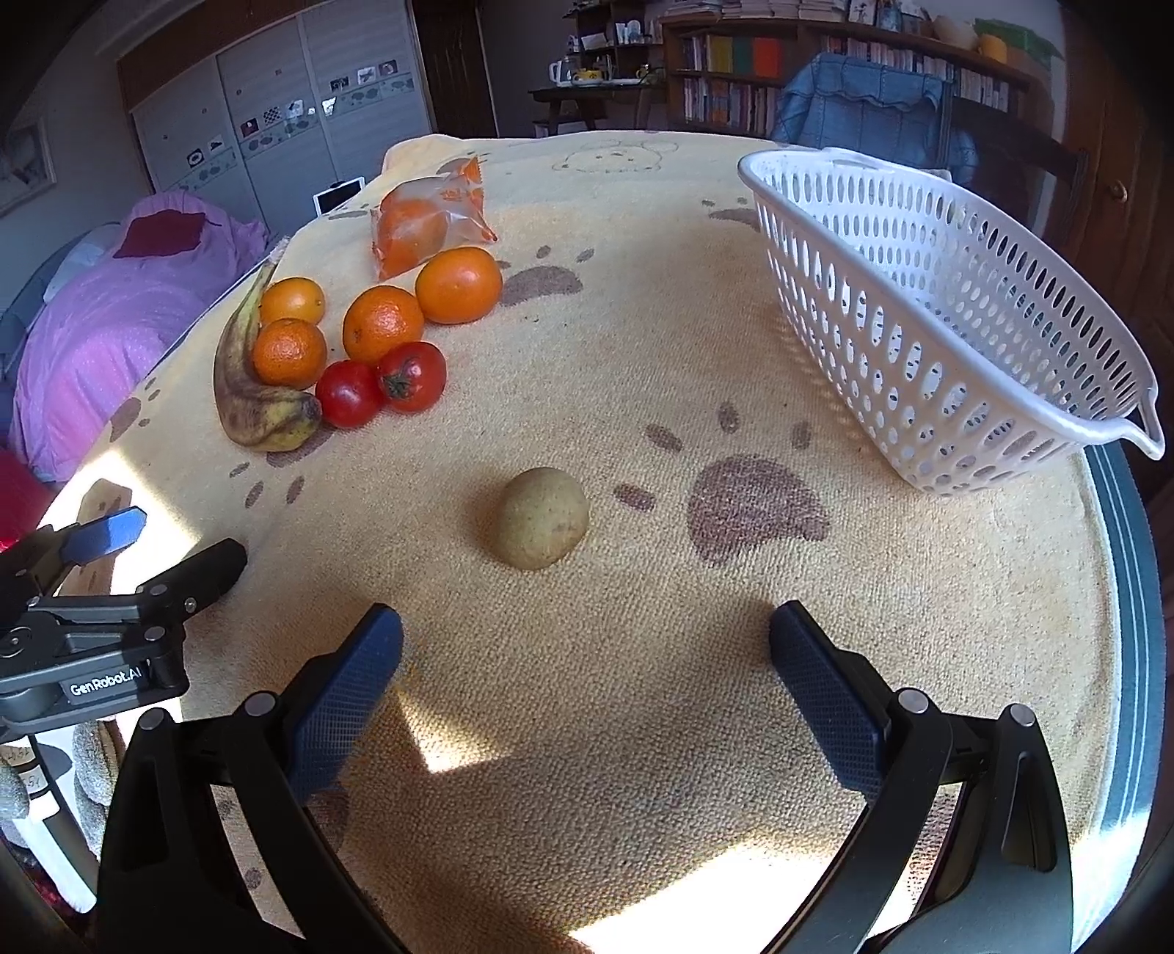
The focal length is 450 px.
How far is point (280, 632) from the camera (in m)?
0.122
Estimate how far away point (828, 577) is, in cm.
11.6
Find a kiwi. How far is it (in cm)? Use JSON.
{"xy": [543, 518], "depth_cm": 11.7}
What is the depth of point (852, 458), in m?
0.140
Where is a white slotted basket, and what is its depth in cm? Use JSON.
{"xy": [946, 309], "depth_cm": 17.3}
